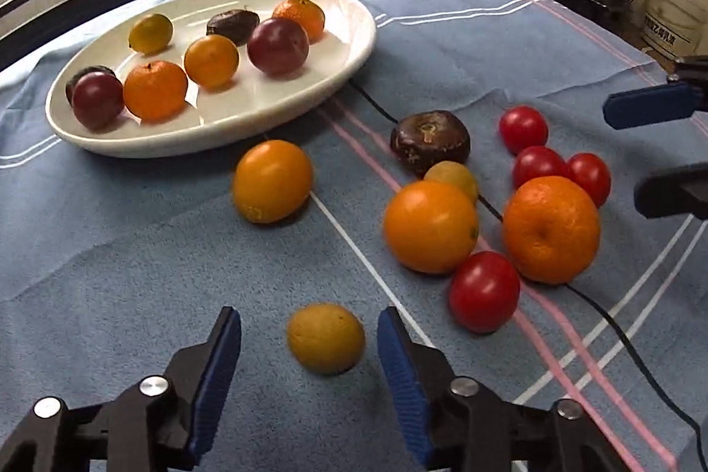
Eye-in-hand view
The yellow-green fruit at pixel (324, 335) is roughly 1 inch across.
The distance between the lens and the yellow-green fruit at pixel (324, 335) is 5 inches.
